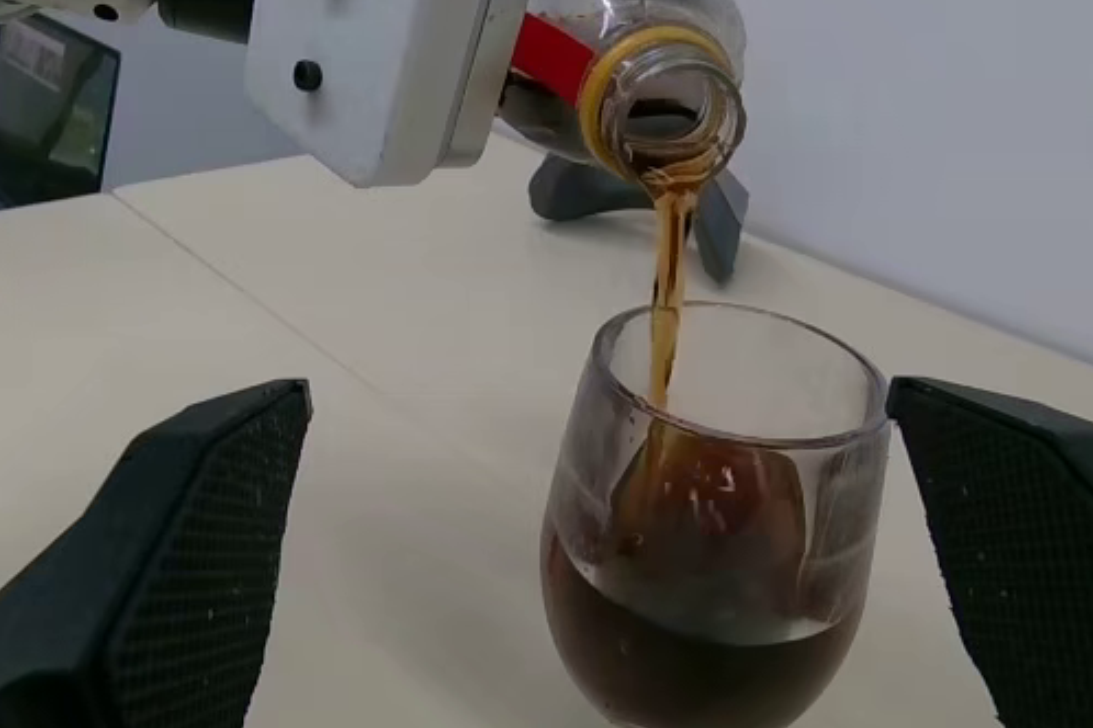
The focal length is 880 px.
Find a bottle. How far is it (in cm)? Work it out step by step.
Pixel: (628, 60)
Opposite edges: (520, 40), (741, 79)
Apparent size = √((741 − 520)² + (79 − 40)²) = 224 px
Physical size ≈ 4.1 cm
Distance from the camera = focal length × physical size ÷ apparent size = 880 × 4.1 ÷ 224 = 16.1 cm
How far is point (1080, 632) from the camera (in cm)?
7.0
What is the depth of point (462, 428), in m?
0.435
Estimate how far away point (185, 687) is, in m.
0.067
